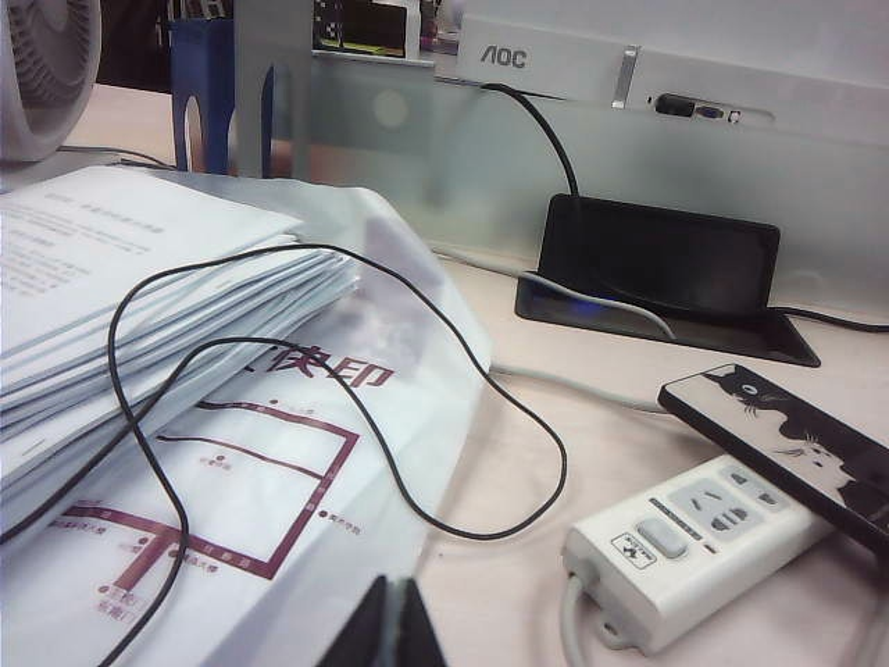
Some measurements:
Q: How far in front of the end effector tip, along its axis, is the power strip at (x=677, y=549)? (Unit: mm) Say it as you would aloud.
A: One hundred thirty-eight millimetres.
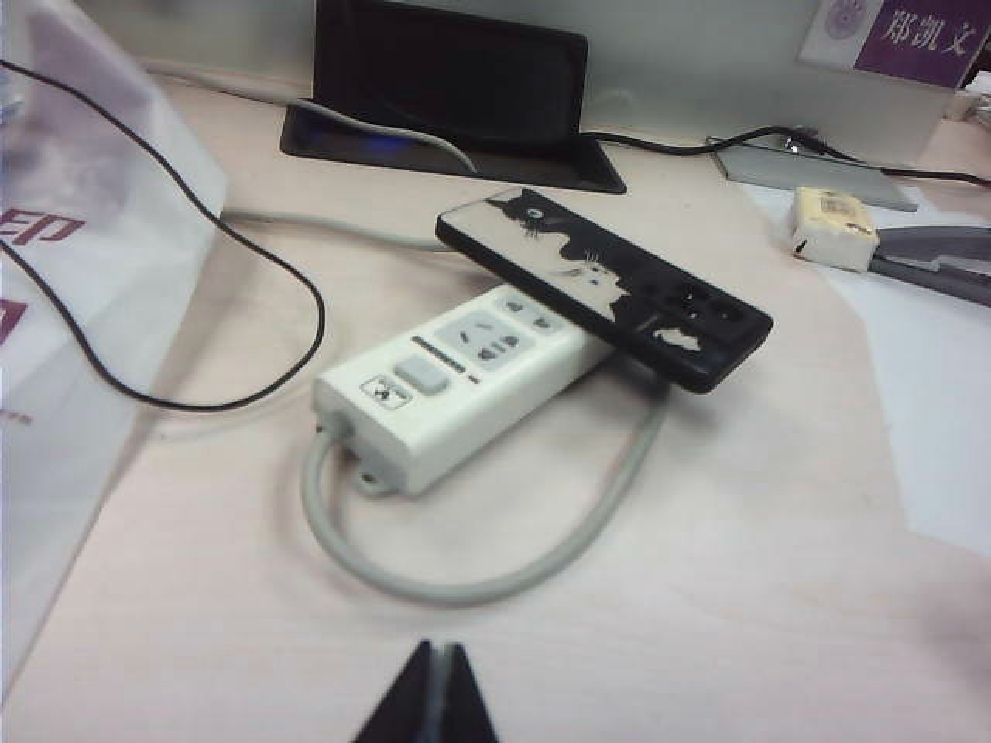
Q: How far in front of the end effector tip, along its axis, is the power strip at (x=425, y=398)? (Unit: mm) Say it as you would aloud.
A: One hundred seventy-one millimetres.
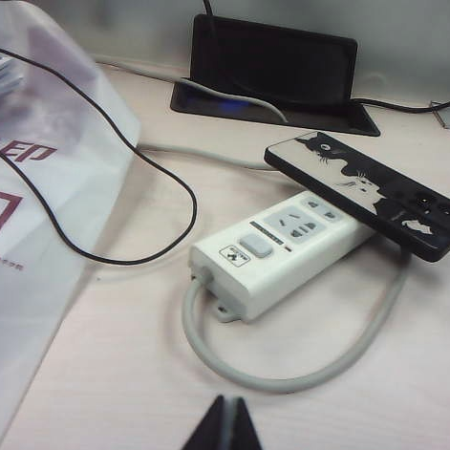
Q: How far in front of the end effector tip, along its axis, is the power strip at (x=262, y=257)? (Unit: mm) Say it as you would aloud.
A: One hundred sixty-eight millimetres.
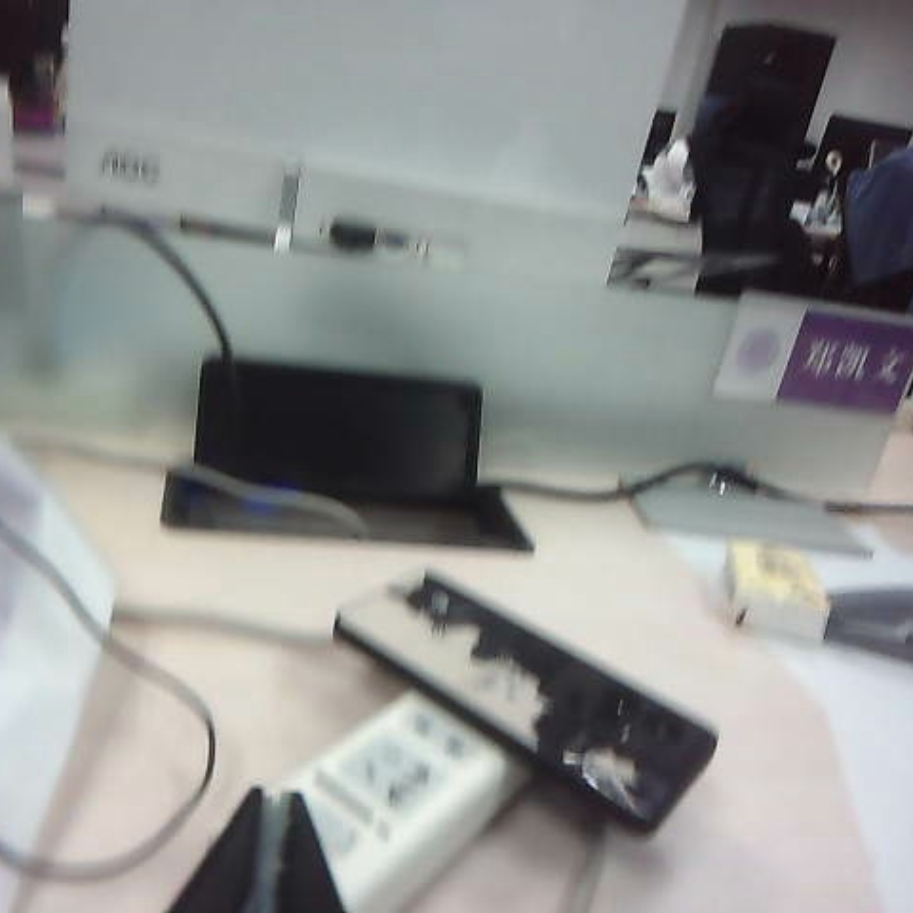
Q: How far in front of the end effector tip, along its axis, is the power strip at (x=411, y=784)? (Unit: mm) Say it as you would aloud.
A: One hundred seventy-three millimetres.
